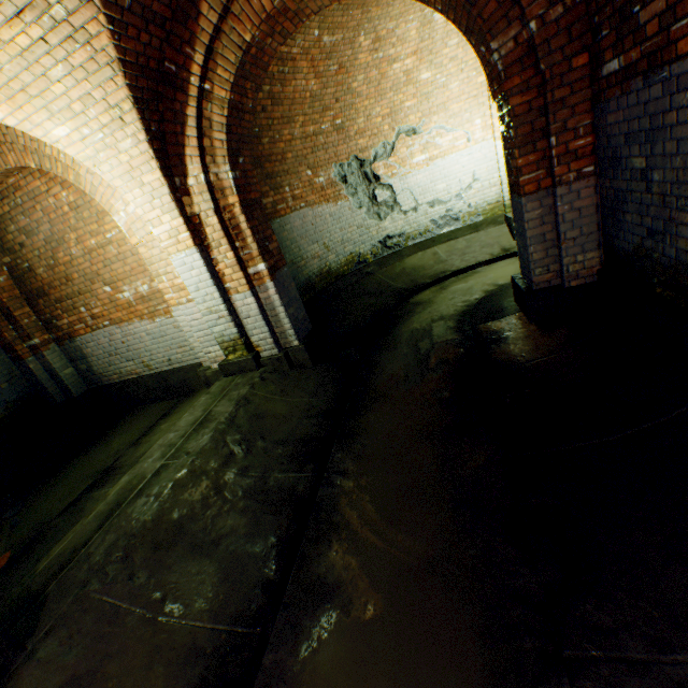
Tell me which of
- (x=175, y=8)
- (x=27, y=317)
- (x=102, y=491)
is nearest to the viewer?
(x=175, y=8)

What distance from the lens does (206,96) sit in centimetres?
389

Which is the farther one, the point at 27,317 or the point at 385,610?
the point at 27,317

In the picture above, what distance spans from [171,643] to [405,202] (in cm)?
851

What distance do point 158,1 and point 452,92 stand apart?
610 centimetres

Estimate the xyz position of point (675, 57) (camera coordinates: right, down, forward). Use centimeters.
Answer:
(204, -176, 212)

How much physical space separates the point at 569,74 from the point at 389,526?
420 cm

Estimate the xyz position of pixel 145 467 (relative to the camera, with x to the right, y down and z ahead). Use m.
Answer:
(-2.11, 1.31, 3.66)

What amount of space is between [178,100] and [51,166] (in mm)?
2325

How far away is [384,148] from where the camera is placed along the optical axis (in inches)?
305

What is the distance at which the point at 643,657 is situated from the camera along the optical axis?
1485 millimetres

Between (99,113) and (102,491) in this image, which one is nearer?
(99,113)

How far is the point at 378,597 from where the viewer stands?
219 cm

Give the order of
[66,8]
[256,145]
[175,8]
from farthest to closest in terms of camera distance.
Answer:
1. [256,145]
2. [175,8]
3. [66,8]

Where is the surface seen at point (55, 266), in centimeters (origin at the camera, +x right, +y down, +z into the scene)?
(-489, -132, 583)

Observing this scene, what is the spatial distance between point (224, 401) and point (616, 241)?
4740mm

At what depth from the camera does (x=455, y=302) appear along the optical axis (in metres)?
6.19

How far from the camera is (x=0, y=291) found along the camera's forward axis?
5.98 metres

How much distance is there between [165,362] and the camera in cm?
630

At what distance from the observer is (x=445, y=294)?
6.75 metres

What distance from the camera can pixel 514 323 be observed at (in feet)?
14.6

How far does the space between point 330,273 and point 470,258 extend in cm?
321

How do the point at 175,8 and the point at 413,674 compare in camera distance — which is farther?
the point at 175,8
